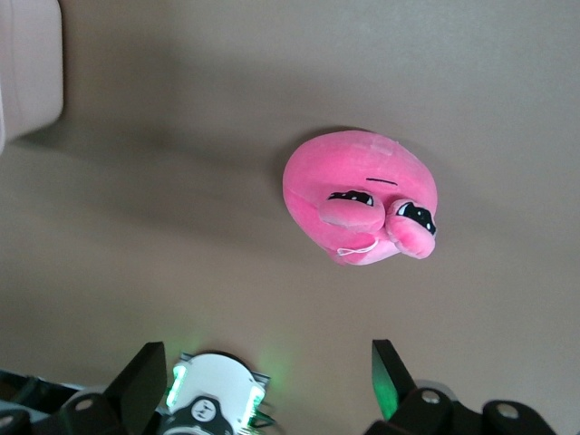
### Quick one: is the toy at (362,210) under 40 centimeters wide? Yes or no?
yes

### What depth would a depth sensor at the camera report for the toy at (362,210)?
Roughly 31.1 centimeters.

